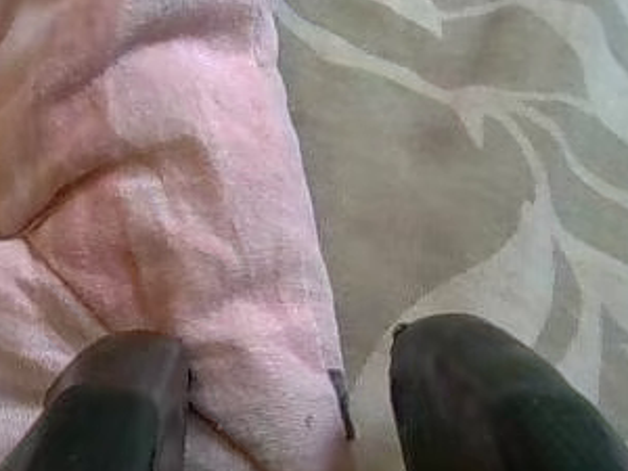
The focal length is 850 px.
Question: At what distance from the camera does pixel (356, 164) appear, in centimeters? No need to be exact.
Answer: 14 cm

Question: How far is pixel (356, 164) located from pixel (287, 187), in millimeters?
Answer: 24 mm

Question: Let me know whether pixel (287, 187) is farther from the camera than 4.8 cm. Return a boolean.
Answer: true

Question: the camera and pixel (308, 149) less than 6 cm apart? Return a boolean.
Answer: false

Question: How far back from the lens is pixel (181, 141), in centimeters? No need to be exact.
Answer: 11 cm

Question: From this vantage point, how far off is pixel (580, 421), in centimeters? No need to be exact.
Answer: 7 cm

